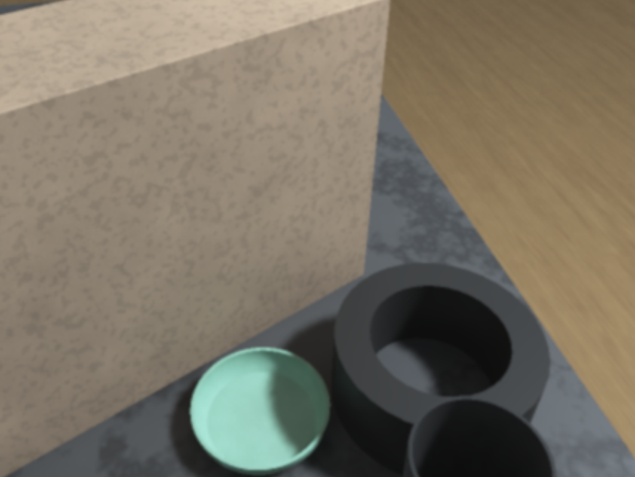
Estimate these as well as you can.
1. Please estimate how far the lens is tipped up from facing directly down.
48 deg
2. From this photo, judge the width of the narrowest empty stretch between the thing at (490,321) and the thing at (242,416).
4 millimeters
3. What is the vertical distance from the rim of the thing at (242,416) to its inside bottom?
13 millimeters
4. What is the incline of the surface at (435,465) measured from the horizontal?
83 deg
